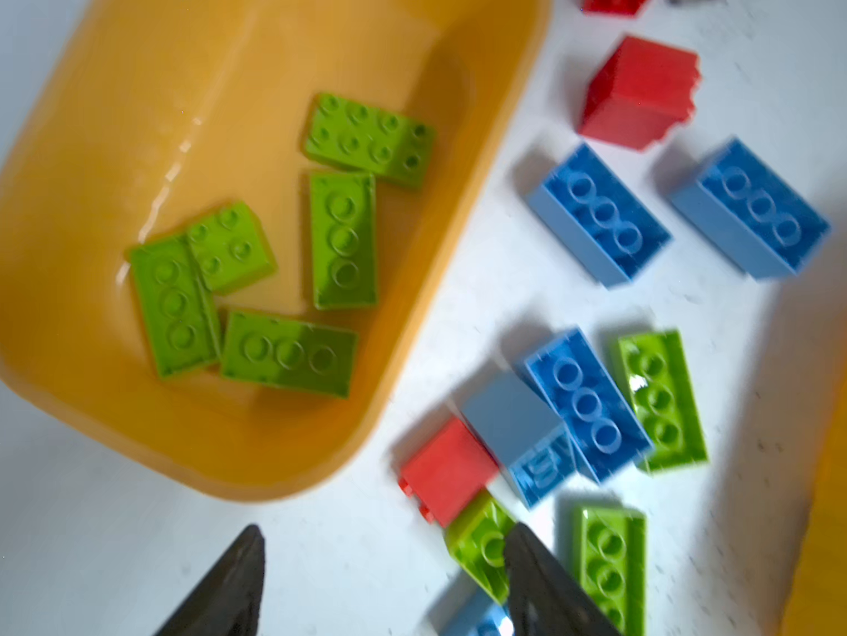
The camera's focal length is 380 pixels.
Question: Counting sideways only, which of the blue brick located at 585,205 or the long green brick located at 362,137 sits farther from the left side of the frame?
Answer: The blue brick.

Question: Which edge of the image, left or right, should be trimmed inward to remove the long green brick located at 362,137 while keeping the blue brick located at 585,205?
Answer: Left.

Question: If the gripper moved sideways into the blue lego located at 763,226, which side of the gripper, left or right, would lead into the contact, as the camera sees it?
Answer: Right.

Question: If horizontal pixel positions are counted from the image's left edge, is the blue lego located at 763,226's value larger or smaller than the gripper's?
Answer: Larger.

